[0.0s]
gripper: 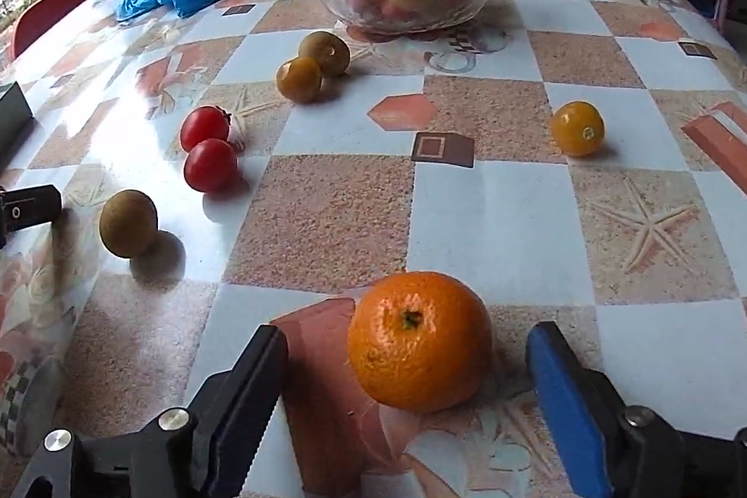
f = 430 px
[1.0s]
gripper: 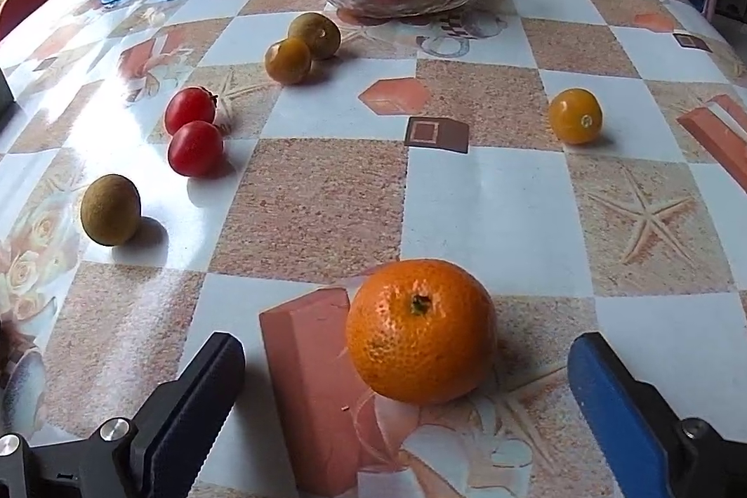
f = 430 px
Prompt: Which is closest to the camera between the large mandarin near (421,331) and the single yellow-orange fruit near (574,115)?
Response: the large mandarin

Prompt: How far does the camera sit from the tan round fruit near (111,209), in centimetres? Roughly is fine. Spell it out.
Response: thirteen centimetres

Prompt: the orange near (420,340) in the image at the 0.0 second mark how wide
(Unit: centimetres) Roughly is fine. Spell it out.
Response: four centimetres

